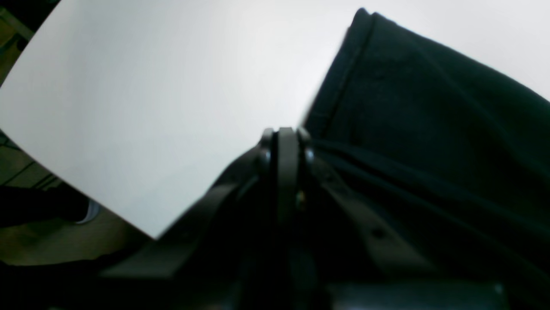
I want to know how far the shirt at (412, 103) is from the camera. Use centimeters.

About 16.1 centimeters

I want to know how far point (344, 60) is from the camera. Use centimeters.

About 16.3 centimeters

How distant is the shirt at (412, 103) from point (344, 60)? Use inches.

About 2.2 inches

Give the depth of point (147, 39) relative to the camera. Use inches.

About 6.6 inches

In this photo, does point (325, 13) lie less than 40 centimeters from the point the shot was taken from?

Yes

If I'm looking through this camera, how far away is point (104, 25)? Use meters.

About 0.169 meters

